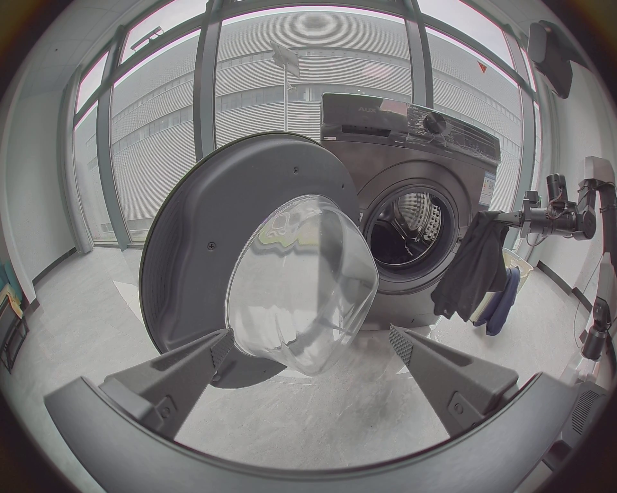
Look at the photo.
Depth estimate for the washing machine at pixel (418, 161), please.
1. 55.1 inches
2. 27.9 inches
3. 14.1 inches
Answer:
3
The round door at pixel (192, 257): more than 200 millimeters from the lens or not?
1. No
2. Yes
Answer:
1
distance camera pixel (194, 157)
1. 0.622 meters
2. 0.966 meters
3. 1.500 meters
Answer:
2
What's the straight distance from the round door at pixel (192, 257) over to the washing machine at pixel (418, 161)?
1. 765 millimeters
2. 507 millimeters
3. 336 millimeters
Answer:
2
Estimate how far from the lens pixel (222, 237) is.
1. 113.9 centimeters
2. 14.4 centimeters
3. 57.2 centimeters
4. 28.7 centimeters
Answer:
2
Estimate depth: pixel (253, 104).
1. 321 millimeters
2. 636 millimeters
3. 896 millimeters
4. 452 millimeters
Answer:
3
